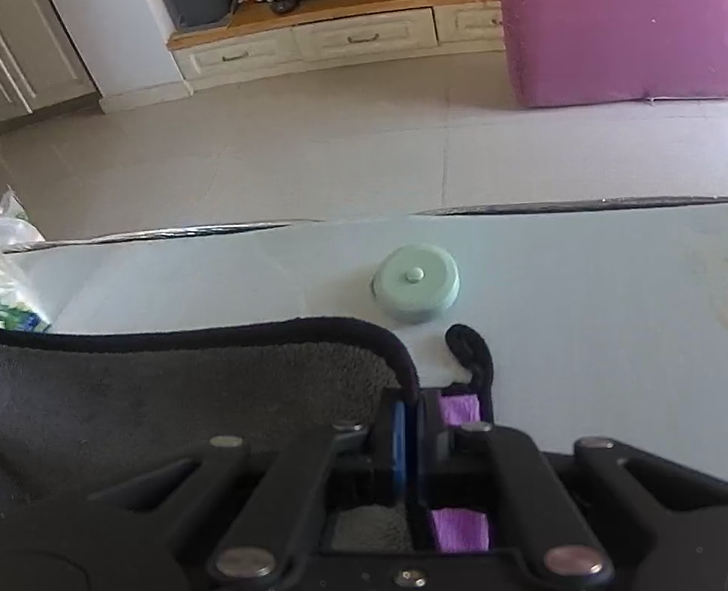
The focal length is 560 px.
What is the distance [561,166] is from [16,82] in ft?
7.685

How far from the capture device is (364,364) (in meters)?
0.158

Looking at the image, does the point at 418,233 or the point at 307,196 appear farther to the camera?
the point at 307,196

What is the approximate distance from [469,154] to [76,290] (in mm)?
1251

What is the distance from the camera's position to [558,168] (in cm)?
138.4

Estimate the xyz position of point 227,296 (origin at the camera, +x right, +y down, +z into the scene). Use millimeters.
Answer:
(-92, 1, 371)

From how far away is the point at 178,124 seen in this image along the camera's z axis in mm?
1929

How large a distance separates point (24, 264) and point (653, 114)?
1599mm

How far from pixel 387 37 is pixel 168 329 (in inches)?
64.66

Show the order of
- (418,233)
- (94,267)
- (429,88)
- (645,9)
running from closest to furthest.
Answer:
1. (418,233)
2. (94,267)
3. (645,9)
4. (429,88)

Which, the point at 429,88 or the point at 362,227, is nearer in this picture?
the point at 362,227

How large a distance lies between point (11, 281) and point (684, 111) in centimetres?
169.2

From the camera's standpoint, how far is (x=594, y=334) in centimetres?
29.1

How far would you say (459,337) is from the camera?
12.13 inches

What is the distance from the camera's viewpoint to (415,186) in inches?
57.37

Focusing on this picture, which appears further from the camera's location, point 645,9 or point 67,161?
point 67,161

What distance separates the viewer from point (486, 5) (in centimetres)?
158.3

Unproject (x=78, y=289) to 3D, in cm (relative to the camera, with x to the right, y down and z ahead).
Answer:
(-23.4, -0.2, 41.5)

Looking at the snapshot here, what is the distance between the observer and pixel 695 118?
138.0cm

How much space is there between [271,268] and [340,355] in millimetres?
225

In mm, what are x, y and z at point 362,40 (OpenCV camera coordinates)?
(-16, -862, 1755)

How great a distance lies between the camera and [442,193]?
4.664 feet

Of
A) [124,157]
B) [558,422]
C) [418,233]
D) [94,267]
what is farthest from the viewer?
[124,157]
